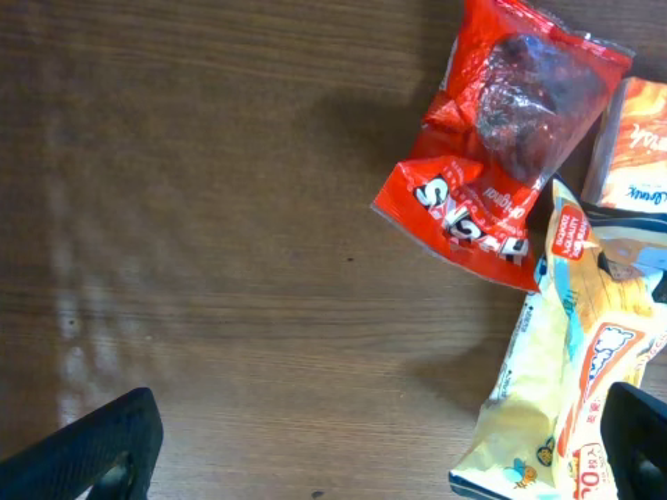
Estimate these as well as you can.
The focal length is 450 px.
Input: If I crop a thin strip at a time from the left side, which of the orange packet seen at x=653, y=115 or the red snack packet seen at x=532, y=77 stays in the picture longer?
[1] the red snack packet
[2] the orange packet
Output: 2
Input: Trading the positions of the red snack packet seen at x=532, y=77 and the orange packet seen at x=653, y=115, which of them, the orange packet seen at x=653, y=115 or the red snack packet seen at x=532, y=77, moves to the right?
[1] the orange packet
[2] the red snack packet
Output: 2
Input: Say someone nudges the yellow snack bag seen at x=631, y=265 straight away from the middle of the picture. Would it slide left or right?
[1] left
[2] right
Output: 2
